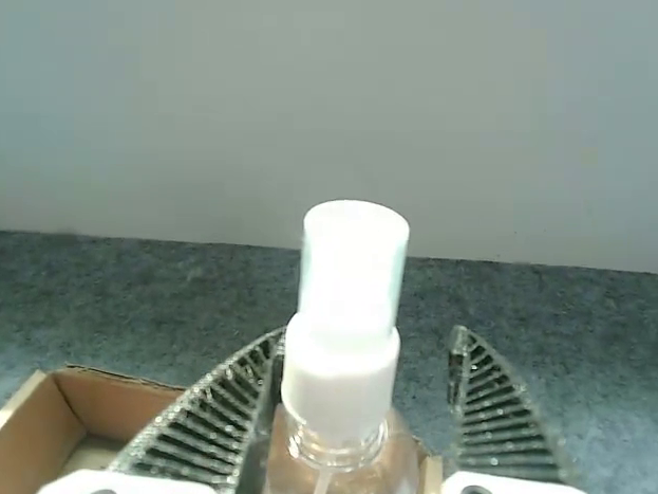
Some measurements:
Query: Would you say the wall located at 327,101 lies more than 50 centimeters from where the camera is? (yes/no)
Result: no
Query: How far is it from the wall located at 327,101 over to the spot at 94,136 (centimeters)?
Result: 13.4 centimeters
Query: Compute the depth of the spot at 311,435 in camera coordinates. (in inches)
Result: 4.2 inches
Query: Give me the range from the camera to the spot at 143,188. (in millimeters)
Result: 291 millimeters
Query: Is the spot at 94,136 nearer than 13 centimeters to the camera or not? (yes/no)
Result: no
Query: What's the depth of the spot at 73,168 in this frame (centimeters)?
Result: 28.7 centimeters
